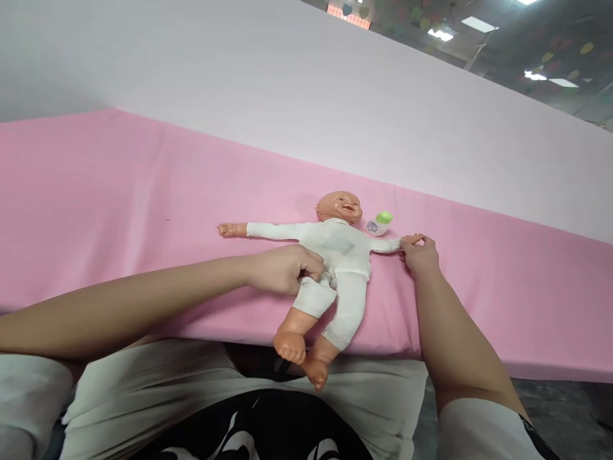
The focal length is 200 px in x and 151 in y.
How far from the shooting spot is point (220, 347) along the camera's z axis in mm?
503

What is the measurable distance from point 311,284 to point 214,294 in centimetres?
13.1

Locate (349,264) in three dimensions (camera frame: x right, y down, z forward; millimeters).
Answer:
(85, 88, 376)

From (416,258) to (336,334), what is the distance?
26.1 cm

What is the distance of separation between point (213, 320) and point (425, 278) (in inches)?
15.44

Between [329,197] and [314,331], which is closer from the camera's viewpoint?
[314,331]

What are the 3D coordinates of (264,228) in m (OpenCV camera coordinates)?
(-0.087, -0.003, 0.456)

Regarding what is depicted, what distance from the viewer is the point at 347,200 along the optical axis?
0.473m

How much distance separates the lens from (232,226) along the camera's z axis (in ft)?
1.510

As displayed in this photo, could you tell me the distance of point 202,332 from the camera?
34.2cm

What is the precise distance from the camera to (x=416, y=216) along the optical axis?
2.240 feet

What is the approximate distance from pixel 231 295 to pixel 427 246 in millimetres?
435

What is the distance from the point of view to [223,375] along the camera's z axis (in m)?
0.462

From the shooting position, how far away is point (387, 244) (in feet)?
1.552

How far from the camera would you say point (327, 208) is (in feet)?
1.580

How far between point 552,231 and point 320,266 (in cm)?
154.3

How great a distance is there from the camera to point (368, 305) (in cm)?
38.2

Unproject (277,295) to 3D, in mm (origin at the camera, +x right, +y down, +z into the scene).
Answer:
(-48, 154, 369)

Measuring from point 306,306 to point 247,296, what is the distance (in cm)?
14.1

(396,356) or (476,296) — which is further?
(476,296)
